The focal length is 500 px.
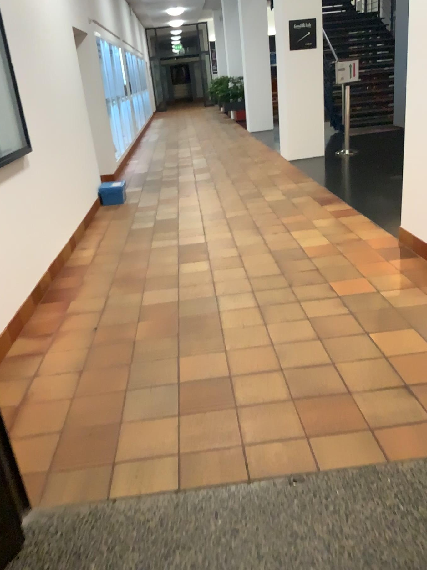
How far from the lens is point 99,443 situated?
207cm

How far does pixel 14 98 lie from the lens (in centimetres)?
332

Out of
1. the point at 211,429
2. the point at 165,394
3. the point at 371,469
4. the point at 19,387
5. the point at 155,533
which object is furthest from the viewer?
the point at 19,387

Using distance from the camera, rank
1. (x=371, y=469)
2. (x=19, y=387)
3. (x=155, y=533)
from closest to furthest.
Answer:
(x=155, y=533), (x=371, y=469), (x=19, y=387)

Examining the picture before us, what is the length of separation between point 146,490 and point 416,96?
300 cm

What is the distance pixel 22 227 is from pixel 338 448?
249cm

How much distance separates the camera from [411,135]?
3508mm

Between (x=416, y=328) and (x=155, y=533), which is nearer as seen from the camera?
(x=155, y=533)

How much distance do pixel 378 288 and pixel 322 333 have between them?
0.66 metres

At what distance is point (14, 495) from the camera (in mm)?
1690

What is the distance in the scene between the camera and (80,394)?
242 cm

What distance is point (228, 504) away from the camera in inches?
66.6

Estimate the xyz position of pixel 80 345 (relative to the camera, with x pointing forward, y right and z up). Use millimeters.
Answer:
(2896, -767, -346)

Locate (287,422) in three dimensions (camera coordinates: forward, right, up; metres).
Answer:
(2.06, 0.30, -0.56)

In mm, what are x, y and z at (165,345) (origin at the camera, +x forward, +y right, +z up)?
(2787, -269, -333)

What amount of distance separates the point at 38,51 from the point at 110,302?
2.42 meters

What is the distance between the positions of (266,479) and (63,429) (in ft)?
3.01

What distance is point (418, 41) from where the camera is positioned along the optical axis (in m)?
3.23

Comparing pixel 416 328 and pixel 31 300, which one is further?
pixel 31 300

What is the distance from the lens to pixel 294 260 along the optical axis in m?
3.76

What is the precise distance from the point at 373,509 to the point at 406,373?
32.3 inches

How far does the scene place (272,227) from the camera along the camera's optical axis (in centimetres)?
457

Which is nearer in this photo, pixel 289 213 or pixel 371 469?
pixel 371 469
